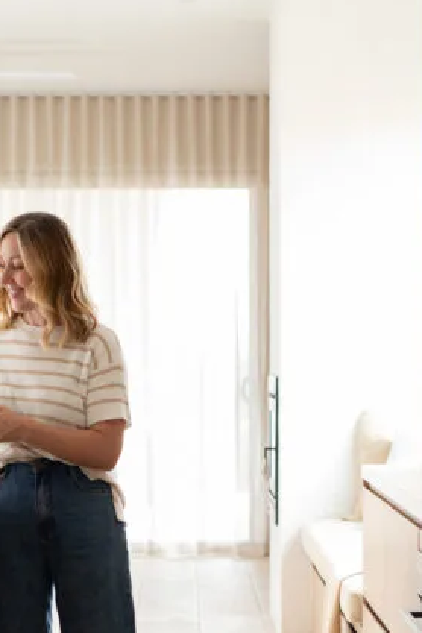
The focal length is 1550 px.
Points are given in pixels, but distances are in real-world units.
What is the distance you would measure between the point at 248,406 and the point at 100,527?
5.42 metres

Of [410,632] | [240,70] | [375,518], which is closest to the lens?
[410,632]

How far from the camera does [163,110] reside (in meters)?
8.53

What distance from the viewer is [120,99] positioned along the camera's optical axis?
8.50 metres

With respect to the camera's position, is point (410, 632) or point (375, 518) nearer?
point (410, 632)

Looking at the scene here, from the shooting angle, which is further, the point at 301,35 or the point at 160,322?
the point at 160,322

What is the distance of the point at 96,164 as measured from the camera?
8.48 m

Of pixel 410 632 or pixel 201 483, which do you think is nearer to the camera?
pixel 410 632

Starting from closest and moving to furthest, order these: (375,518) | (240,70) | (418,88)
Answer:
(375,518)
(418,88)
(240,70)

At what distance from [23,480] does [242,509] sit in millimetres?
5447

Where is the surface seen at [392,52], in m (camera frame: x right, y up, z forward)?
(0.70, 1.02, 6.19)

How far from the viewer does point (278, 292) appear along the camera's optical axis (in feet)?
20.1

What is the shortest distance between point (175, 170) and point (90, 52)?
971mm

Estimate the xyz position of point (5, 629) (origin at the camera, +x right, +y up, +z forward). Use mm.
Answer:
(-427, -647, 3155)

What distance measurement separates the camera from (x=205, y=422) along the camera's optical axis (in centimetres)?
854

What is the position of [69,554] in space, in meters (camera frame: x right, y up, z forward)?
(-0.29, -0.49, 3.14)

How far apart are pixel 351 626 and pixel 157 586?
3112 millimetres

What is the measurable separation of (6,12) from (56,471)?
4165 millimetres

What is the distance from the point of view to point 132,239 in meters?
8.50

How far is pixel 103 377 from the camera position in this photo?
10.5 feet

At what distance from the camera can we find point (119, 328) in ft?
27.6

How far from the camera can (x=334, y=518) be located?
609cm

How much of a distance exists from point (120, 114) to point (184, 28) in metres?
1.33
